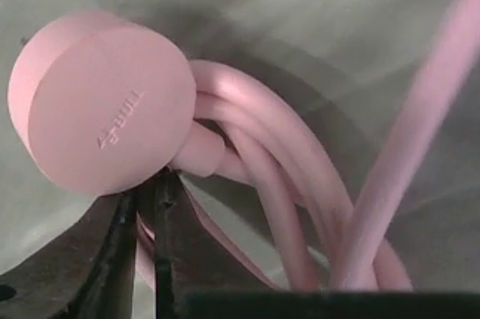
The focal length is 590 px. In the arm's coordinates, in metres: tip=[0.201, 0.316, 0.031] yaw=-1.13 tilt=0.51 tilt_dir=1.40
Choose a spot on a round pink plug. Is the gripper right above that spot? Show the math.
Round pink plug: at (104, 103)
Spot straight below the gripper: (146, 185)
Offset right in the picture ≈ -0.001 m
Offset up in the picture ≈ 0.034 m
Picture right, in the arm's axes = (cos(yaw), sin(yaw)) = (cos(-1.13), sin(-1.13)) = (0.427, -0.904)
Picture up, in the arm's axes = (-sin(yaw), cos(yaw)) = (0.904, 0.427)
Move = offset right * picture right + offset up * picture up = -0.001 * (0.427, -0.904) + 0.034 * (0.904, 0.427) = (0.030, 0.015) m
New position = tip + move = (0.201, 0.316) + (0.030, 0.015) = (0.231, 0.331) m
Distance to move = sqrt(0.030^2 + 0.015^2) = 0.034 m
Lined up (within 0.02 m)? 0.034 >= 0.02, so no
